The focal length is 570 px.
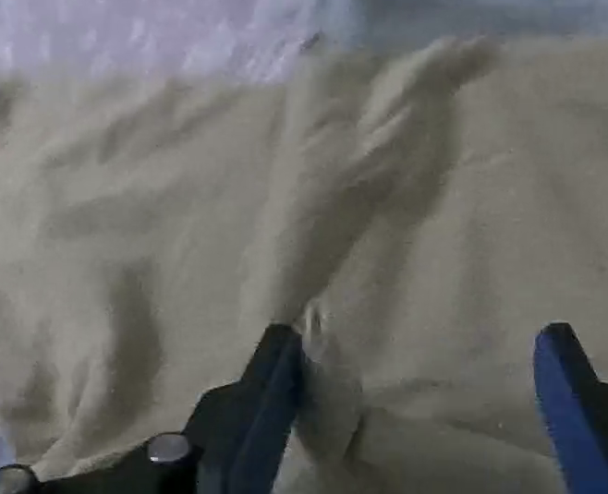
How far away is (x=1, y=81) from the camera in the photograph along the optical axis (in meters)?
0.263

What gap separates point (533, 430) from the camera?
126mm

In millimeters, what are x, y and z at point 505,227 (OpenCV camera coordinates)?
(56, -5, 152)

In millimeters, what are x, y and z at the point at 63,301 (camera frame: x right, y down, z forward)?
(-87, 21, 192)

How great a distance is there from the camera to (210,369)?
16.1 centimetres

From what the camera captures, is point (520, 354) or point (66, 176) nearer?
point (520, 354)

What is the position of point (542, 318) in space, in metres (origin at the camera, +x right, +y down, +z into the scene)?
(0.061, 0.020, 0.139)

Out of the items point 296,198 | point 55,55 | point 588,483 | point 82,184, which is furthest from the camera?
point 55,55

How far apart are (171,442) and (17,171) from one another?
195 mm

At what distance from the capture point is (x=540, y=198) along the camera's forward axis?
5.99 inches

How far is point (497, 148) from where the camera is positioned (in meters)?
0.164

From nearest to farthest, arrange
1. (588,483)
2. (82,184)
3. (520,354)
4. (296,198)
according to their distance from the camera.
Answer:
(588,483), (520,354), (296,198), (82,184)

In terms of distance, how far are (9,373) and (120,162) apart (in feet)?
0.300

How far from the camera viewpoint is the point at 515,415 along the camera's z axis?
12.9cm

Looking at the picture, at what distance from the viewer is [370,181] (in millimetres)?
166

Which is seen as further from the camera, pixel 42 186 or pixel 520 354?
pixel 42 186

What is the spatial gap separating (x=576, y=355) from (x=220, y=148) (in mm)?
149

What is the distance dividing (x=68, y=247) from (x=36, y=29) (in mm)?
153

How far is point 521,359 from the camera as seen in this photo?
13.7 centimetres

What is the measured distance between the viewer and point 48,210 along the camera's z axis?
216 millimetres

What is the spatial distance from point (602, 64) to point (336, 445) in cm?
14.0

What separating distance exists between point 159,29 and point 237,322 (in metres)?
0.156

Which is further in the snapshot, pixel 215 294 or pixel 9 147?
pixel 9 147
